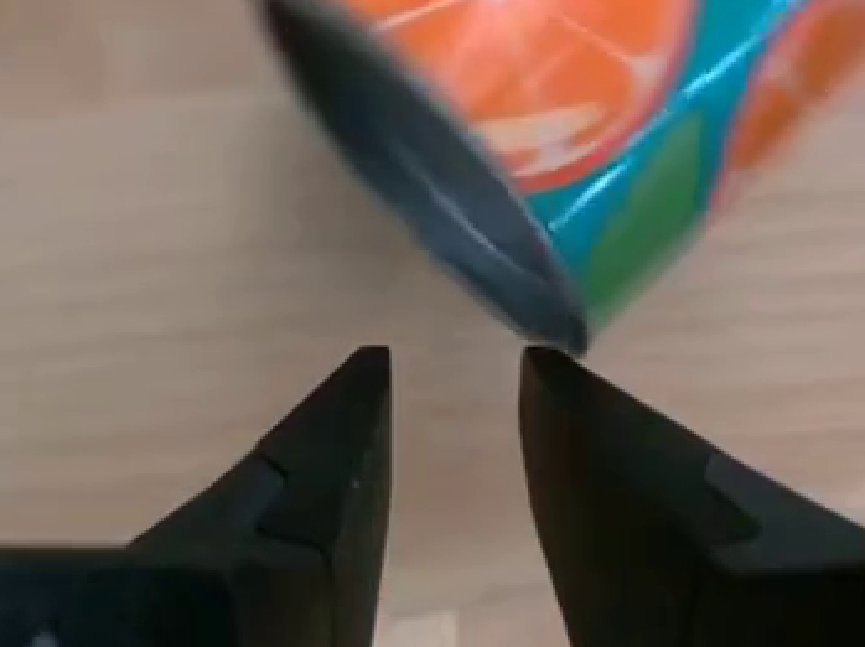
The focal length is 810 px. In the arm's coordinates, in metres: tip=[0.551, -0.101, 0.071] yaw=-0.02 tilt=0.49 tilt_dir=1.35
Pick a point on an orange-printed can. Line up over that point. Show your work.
Orange-printed can: at (588, 38)
Where the gripper would land: (434, 391)
Error right in the picture ≈ 0.005 m
Error up in the picture ≈ 0.036 m
Picture right, in the arm's axes = (cos(yaw), sin(yaw)) = (cos(-0.02), sin(-0.02)) = (1.000, -0.020)
Picture up, in the arm's axes = (-sin(yaw), cos(yaw)) = (0.020, 1.000)
Move = error right * picture right + error up * picture up = 0.005 * (1.000, -0.020) + 0.036 * (0.020, 1.000) = (0.006, 0.036) m
Target = tip + move = (0.551, -0.101) + (0.006, 0.036) = (0.557, -0.065) m
Distance to move = sqrt(0.006^2 + 0.036^2) = 0.036 m
Lined up to begin with (within 0.02 m)? 0.036 >= 0.02, so no
